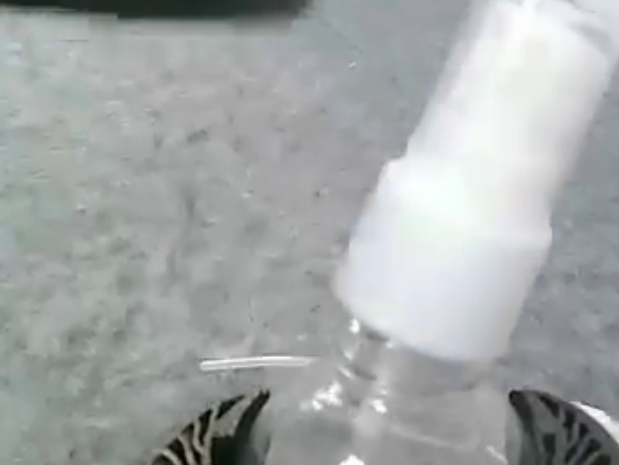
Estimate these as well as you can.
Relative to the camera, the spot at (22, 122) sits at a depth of thirteen inches.
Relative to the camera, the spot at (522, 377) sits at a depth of ten inches.
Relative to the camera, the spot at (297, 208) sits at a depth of twelve inches.
